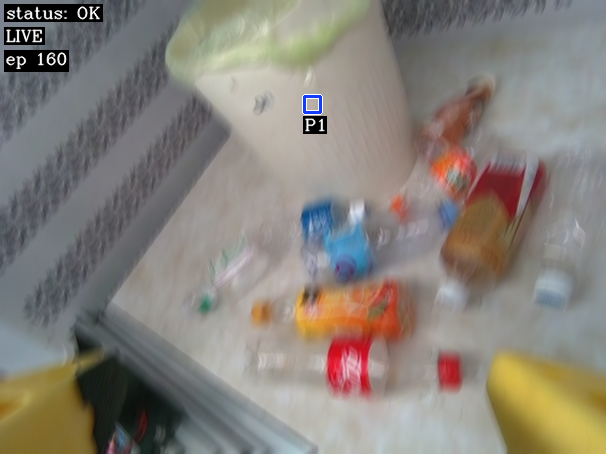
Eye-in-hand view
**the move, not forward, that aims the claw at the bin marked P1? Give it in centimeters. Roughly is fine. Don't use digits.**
right: one centimetre, up: two centimetres

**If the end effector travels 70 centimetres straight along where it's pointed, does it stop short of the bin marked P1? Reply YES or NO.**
NO

